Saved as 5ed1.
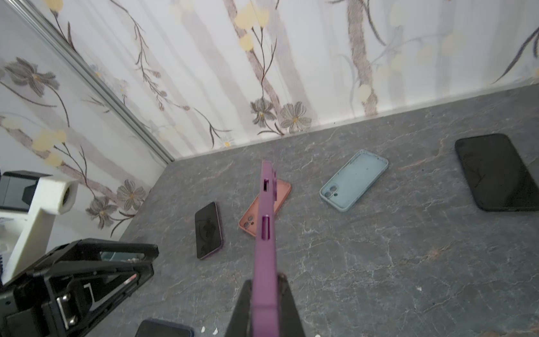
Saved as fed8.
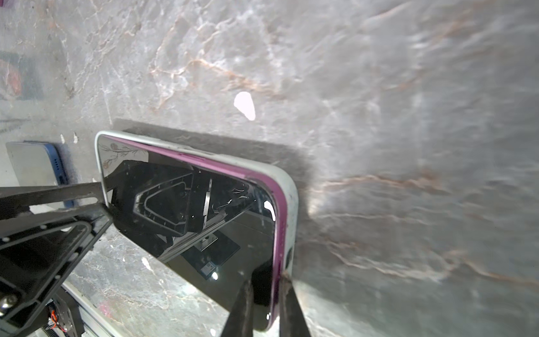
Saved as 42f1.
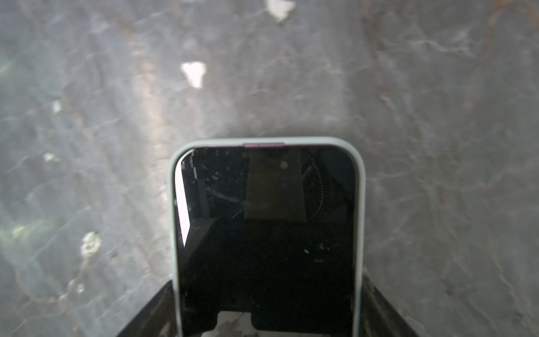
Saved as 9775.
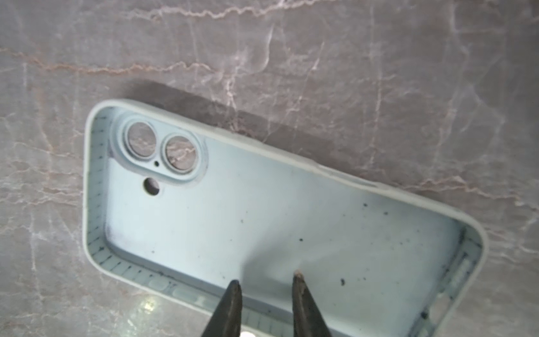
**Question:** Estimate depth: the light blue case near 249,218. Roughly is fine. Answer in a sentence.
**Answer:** Along the camera's viewing axis, the light blue case near 249,218 is 9 centimetres out.

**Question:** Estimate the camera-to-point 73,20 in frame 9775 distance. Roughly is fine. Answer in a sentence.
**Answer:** Measured from the camera, point 73,20 in frame 9775 is 8 centimetres away.

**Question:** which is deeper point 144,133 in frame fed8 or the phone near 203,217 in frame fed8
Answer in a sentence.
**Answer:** Between point 144,133 in frame fed8 and the phone near 203,217 in frame fed8, the object deeper in the scene is point 144,133 in frame fed8.

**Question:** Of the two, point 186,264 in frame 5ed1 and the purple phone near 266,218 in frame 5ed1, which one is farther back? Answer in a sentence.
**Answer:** Of point 186,264 in frame 5ed1 and the purple phone near 266,218 in frame 5ed1, the one with the larger depth is point 186,264 in frame 5ed1.

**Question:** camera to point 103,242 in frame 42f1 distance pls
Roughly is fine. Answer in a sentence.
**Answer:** The estimated depth of point 103,242 in frame 42f1 from the camera is 10 centimetres.

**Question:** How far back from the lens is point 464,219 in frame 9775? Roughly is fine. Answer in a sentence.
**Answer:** The camera is separated from point 464,219 in frame 9775 by 8 centimetres.

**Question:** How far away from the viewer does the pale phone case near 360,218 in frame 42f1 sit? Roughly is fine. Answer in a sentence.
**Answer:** The pale phone case near 360,218 in frame 42f1 has a depth from the camera of 9 centimetres.

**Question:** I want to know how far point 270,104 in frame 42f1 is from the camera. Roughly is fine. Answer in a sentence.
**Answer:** Relative to the camera, point 270,104 in frame 42f1 sits at a depth of 9 centimetres.

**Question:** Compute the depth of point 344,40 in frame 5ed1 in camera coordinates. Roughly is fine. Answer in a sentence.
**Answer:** Along the camera's viewing axis, point 344,40 in frame 5ed1 is 52 centimetres out.

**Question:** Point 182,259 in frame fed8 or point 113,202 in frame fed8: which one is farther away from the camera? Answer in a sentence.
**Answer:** Comparing how far point 182,259 in frame fed8 and point 113,202 in frame fed8 are from the camera, the farther is point 113,202 in frame fed8.

